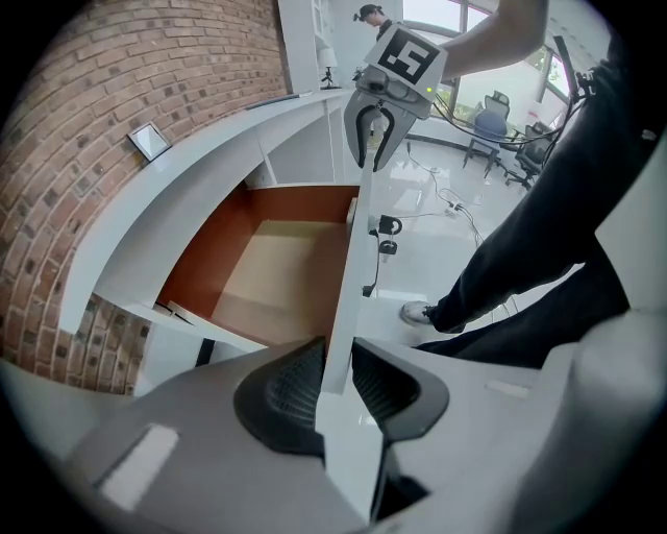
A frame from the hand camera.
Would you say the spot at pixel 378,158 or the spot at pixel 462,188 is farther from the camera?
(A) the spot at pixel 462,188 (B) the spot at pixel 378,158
(A)
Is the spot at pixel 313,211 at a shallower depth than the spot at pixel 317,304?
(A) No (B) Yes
(A)
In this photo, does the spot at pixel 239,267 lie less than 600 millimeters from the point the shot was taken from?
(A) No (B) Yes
(B)
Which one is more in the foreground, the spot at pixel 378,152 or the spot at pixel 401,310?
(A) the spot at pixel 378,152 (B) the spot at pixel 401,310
(A)
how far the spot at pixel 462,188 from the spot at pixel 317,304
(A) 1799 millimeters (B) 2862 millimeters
(A)
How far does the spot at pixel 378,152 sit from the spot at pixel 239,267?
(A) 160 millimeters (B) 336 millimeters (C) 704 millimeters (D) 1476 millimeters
(B)
